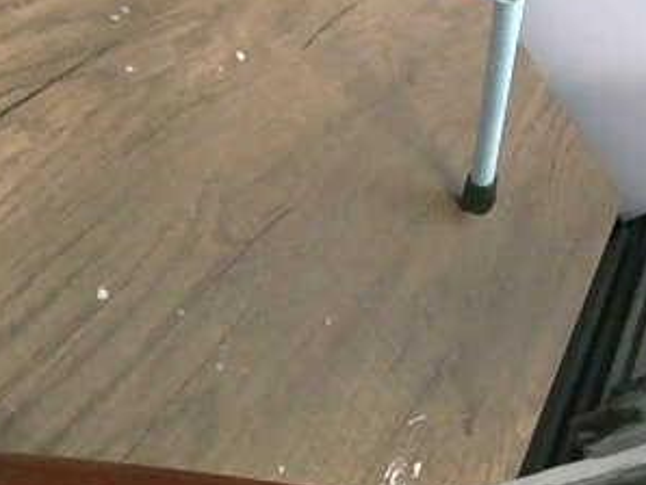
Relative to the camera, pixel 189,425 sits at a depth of 324 mm.
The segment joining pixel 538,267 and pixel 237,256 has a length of 255 mm.
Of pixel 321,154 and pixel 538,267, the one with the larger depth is pixel 538,267.
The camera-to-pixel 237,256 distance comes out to 372 mm.
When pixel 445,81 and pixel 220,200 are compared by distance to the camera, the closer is pixel 220,200.
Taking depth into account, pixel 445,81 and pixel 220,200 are 230 mm apart.
